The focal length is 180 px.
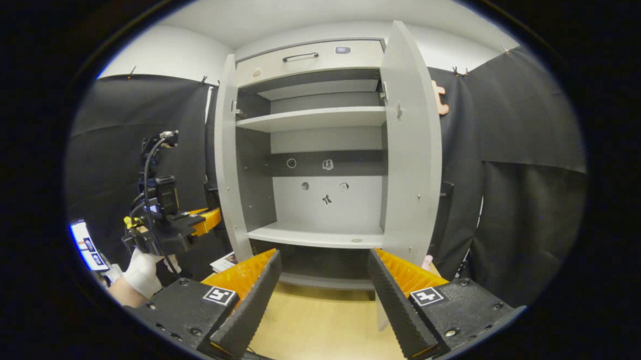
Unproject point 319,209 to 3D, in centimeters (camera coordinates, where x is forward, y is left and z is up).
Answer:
(90.3, 0.4, -17.3)

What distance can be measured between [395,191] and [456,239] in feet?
3.081

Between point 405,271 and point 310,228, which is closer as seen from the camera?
point 405,271

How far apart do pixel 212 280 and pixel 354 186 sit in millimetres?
800

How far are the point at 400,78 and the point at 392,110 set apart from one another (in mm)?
119

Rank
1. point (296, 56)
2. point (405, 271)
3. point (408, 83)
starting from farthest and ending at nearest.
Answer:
point (296, 56) → point (408, 83) → point (405, 271)

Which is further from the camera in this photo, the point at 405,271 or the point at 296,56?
the point at 296,56

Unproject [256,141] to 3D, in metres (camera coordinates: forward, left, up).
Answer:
(0.745, 0.289, 0.200)

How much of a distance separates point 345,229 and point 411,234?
0.552 meters

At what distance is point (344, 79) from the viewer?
548mm

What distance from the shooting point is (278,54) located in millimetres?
471

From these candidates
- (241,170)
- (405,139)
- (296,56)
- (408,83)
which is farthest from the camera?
(241,170)

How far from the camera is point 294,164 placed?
2.908 feet

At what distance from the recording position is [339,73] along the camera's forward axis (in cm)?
48.8

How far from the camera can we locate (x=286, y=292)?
64.0 cm

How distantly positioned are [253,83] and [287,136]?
14.98 inches

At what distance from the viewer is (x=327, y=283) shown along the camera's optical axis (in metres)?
0.630

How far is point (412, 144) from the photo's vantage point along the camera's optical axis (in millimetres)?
253

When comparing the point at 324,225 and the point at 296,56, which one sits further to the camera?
the point at 324,225

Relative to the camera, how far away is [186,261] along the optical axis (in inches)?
28.79

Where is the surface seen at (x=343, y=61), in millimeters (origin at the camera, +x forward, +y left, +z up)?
(440, -72, 436)

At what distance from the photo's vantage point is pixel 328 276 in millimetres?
684

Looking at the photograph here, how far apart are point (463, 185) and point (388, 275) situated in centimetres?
111.2
